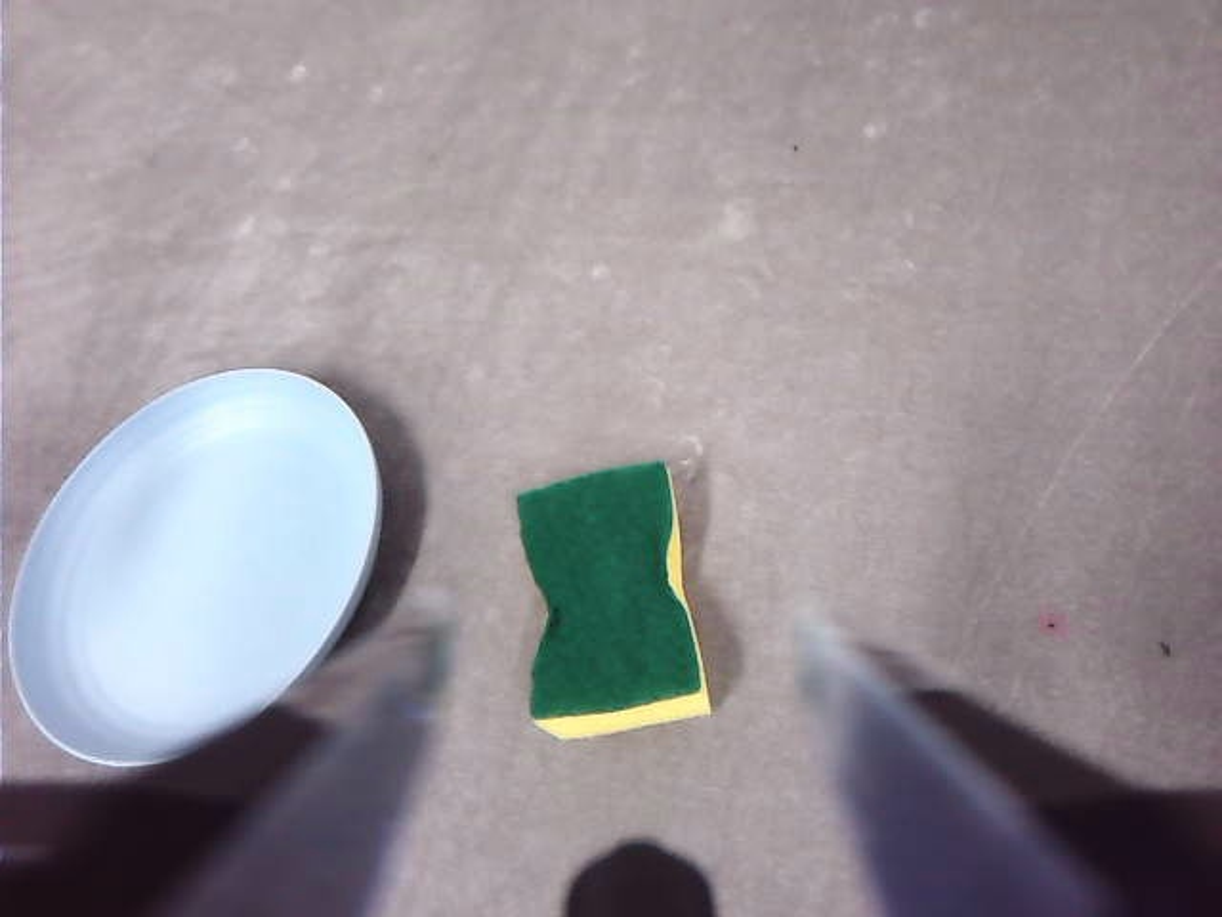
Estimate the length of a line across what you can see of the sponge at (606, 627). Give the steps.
True span ~ 10.7 cm
Edge pixels: (581, 474), (624, 731)
Span in pixels = sqrt((624 - 581)**2 + (731 - 474)**2) = 261 px
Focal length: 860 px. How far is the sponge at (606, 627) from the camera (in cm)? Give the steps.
Depth = focal length * true span / span in pixels = 860 * 10.7 / 261 = 35.3 cm
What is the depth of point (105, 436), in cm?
50.9
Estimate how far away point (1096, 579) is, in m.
0.326
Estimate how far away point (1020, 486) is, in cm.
34.9
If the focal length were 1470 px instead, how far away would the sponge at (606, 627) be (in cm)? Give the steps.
Depth = focal length * true span / span in pixels = 1470 * 10.7 / 261 = 60.3 cm
